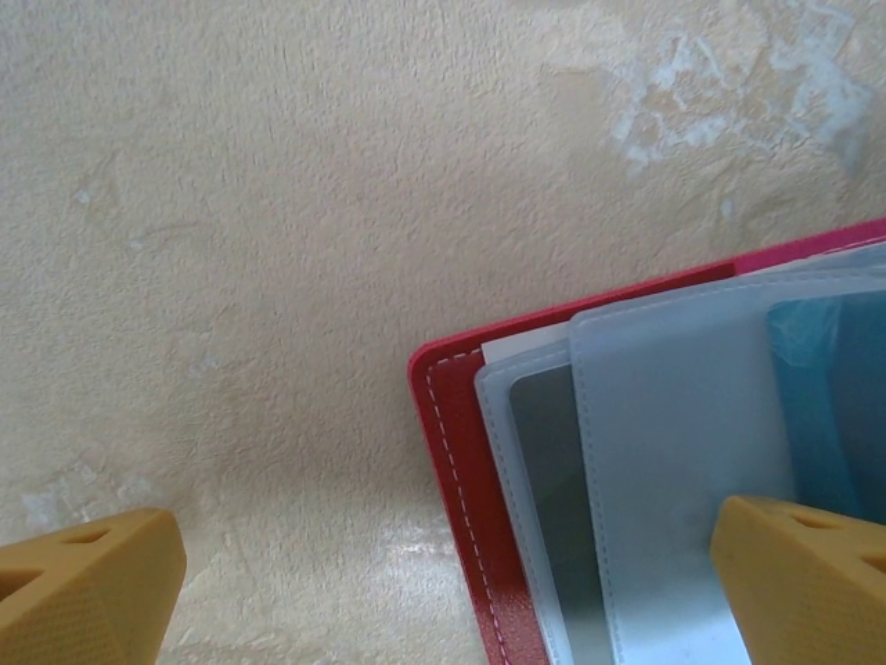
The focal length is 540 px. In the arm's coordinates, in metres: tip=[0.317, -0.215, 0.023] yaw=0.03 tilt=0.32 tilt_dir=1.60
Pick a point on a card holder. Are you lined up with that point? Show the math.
Card holder: at (681, 423)
Spot straight below the gripper: (442, 511)
Gap right in the picture ≈ 0.042 m
Gap up in the picture ≈ 0.019 m
Picture right, in the arm's axes = (cos(yaw), sin(yaw)) = (cos(0.03), sin(0.03)) = (1.000, 0.030)
Picture up, in the arm's axes = (-sin(yaw), cos(yaw)) = (-0.030, 1.000)
Move = gap right × picture right + gap up × picture up = 0.042 × (1.000, 0.030) + 0.019 × (-0.030, 1.000) = (0.041, 0.020) m
Target = tip + move = (0.317, -0.215) + (0.041, 0.020) = (0.358, -0.195) m
Length of the move = √(0.041² + 0.020²) = 0.046 m
Lined up (within 0.02 m)? 0.046 ≥ 0.02, so no
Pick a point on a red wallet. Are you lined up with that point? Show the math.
Red wallet: at (445, 366)
Spot straight below the gripper: (442, 511)
Gap right in the picture ≈ 0.001 m
Gap up in the picture ≈ 0.028 m
Picture right, in the arm's axes = (cos(yaw), sin(yaw)) = (cos(0.03), sin(0.03)) = (1.000, 0.030)
Picture up, in the arm's axes = (-sin(yaw), cos(yaw)) = (-0.030, 1.000)
Move = gap right × picture right + gap up × picture up = 0.001 × (1.000, 0.030) + 0.028 × (-0.030, 1.000) = (0.000, 0.028) m
Target = tip + move = (0.317, -0.215) + (0.000, 0.028) = (0.317, -0.187) m
Length of the move = √(0.000² + 0.028²) = 0.028 m
Lined up (within 0.02 m)? 0.028 ≥ 0.02, so no
